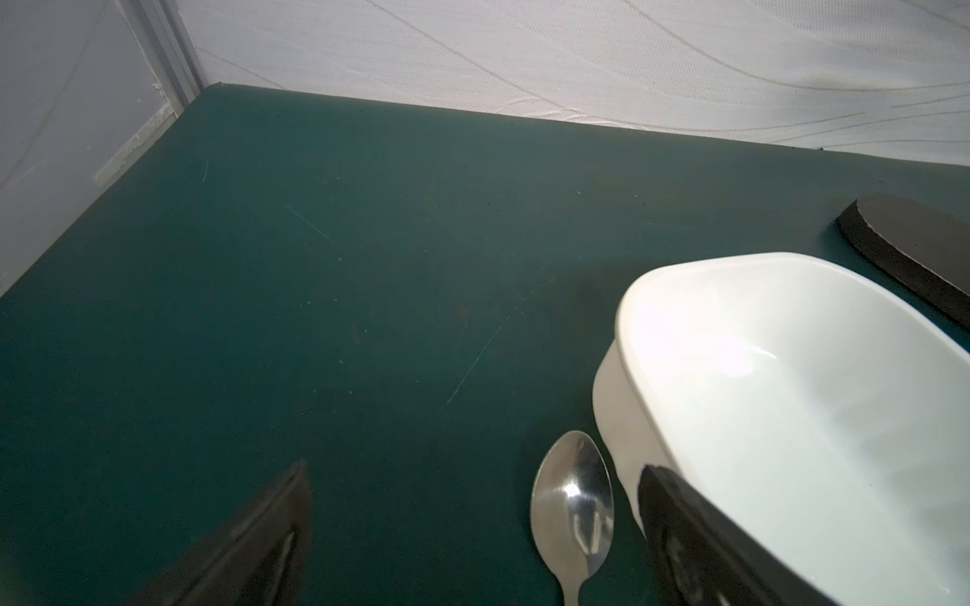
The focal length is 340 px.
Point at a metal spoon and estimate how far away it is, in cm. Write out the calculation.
Location: (572, 499)
Edge pixels: (530, 518), (614, 518)
Span in the image = 614 - 530 = 84 px
Real span: about 3.6 cm
Distance from the camera = focal length * real span / span in the image = 340 * 3.6 / 84 = 14.6 cm
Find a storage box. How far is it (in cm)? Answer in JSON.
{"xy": [787, 398], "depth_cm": 20.3}
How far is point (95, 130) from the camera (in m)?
0.28
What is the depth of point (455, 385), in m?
0.18
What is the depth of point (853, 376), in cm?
18.5
